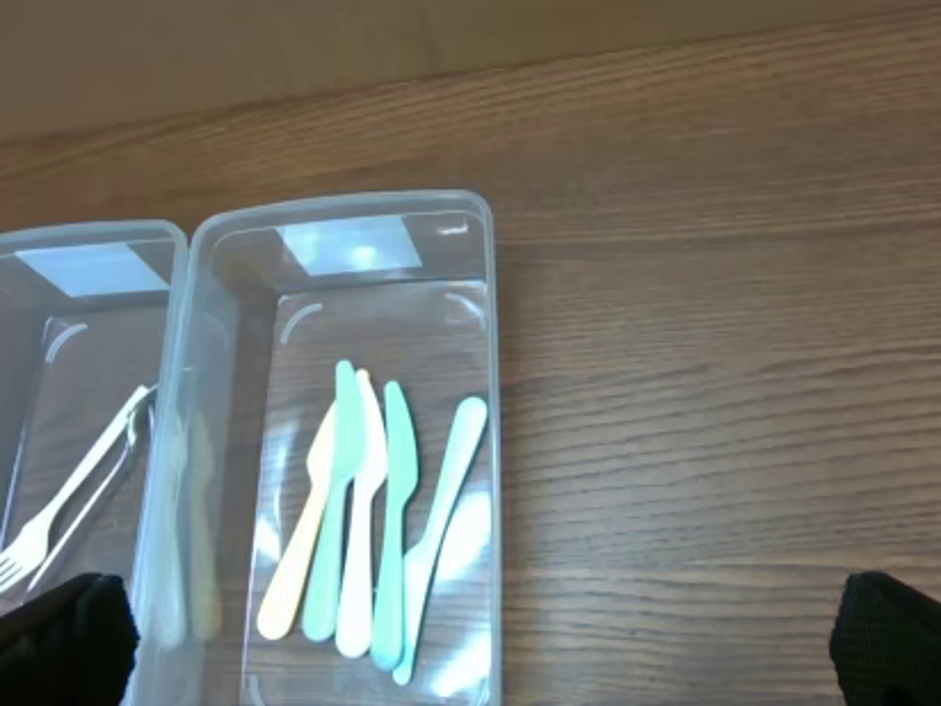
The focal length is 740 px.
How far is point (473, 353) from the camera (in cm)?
49.7
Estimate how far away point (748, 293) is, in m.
0.48
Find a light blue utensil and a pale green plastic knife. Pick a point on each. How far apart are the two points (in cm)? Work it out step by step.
Light blue utensil: at (471, 414), depth ≈ 47.5 cm
Pale green plastic knife: at (325, 579), depth ≈ 45.5 cm
Gap in the image plane ≈ 13.4 cm
Depth gap = 47.5 - 45.5 = 2.0 cm
Total distance = √(gap in the image plane² + depth gap²) = √(13.4² + 2.0²) = 13.5 cm
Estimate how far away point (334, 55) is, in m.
0.57
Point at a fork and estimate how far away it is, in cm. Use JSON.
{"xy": [26, 554], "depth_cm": 49.7}
